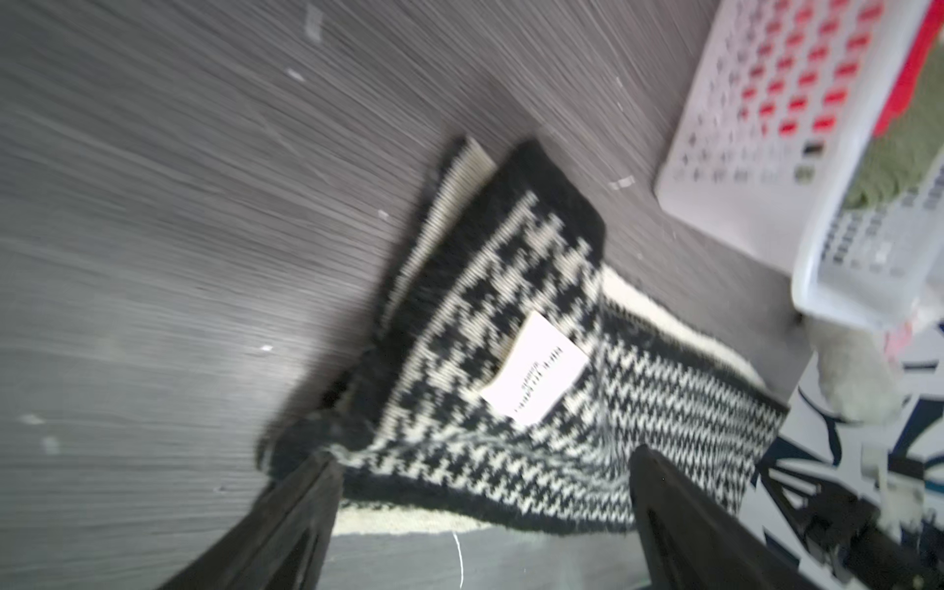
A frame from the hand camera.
- the white label @ <542, 367> horizontal side vs hand: right
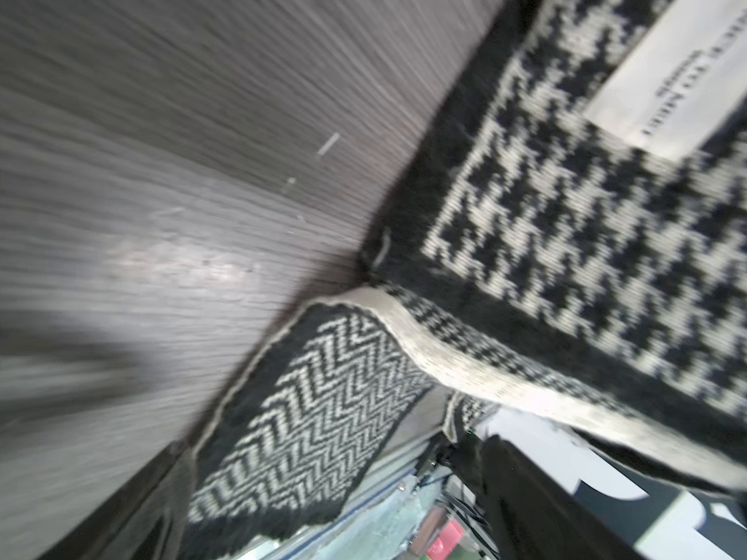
- the white label @ <689, 73> horizontal side vs hand: right
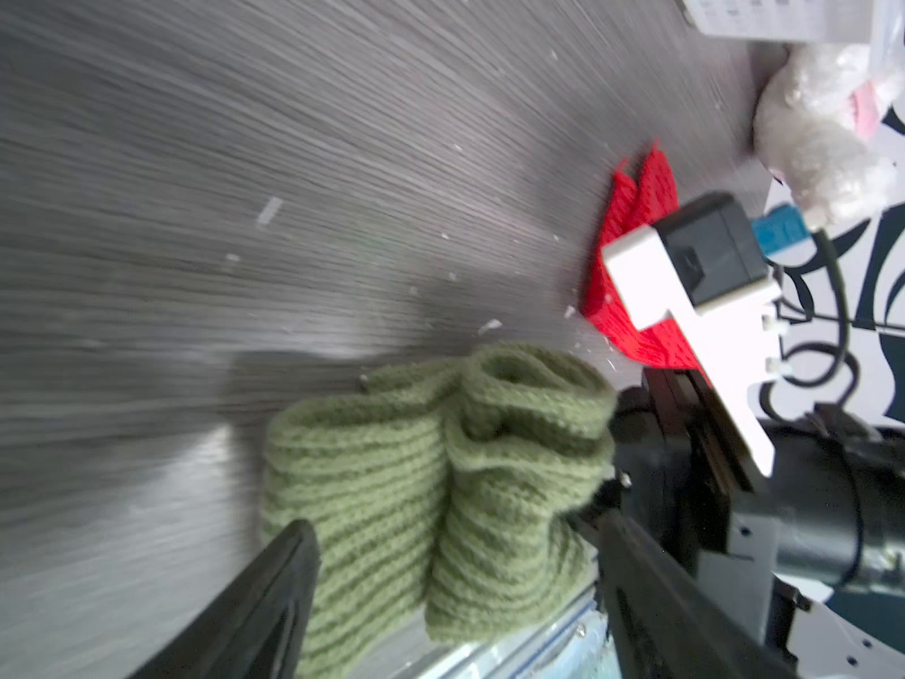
- the fabric @ <641, 203> horizontal side vs hand: right
